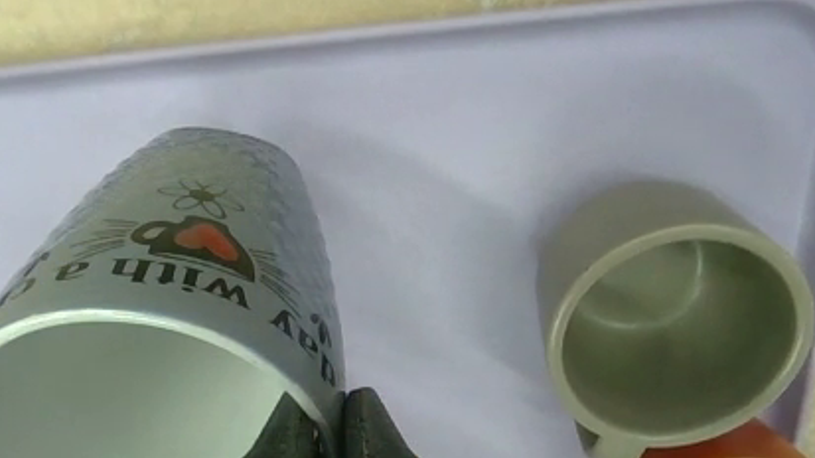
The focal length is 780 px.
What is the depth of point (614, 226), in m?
0.203
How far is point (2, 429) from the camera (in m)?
0.142
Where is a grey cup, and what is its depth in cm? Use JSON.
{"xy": [675, 312], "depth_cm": 24.2}
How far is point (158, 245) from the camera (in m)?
0.128
